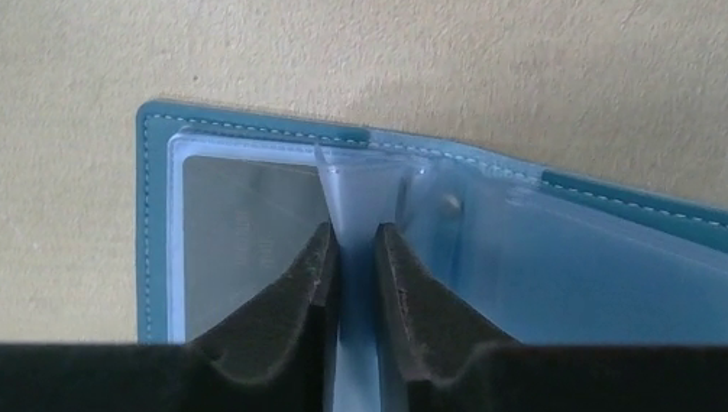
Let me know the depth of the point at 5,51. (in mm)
Around 156 millimetres.
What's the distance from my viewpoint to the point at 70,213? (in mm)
Around 171 millimetres.
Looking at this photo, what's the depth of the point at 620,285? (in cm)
Around 15.2 centimetres.
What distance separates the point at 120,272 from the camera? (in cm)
Around 17.6 centimetres.
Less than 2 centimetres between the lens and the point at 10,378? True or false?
False.
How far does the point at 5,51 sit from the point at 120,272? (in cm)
Around 6.5 centimetres.
